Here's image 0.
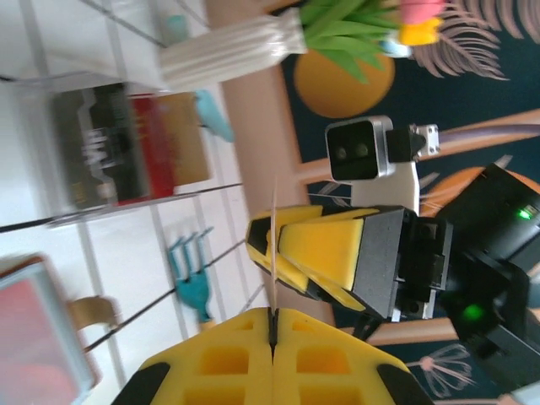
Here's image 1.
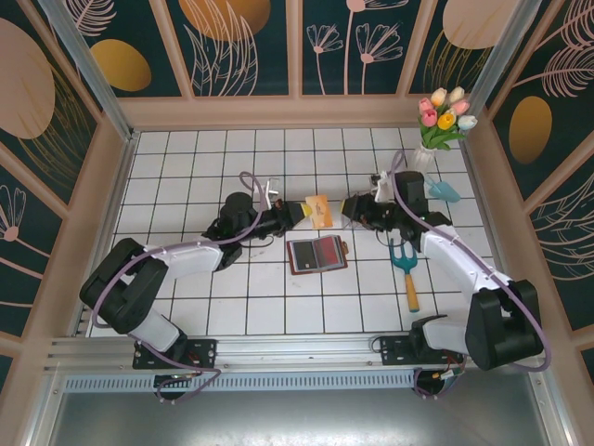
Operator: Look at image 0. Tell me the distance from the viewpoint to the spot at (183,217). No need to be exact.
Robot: 415mm
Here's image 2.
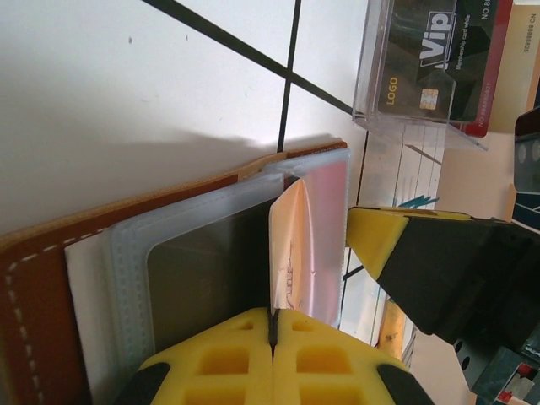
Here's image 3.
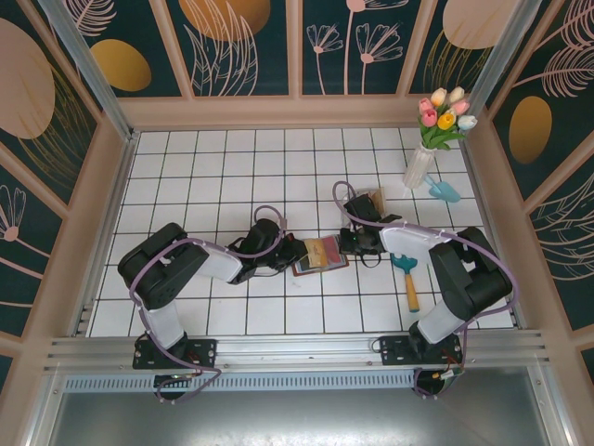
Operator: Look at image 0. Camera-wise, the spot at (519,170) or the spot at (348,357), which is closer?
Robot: the spot at (348,357)
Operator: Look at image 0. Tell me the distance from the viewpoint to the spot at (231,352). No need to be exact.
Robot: 70mm
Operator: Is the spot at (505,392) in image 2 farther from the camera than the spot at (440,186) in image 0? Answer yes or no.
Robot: no
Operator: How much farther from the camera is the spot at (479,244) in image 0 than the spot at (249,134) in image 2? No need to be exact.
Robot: 124mm
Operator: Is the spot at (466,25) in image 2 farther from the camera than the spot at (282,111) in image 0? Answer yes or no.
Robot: no
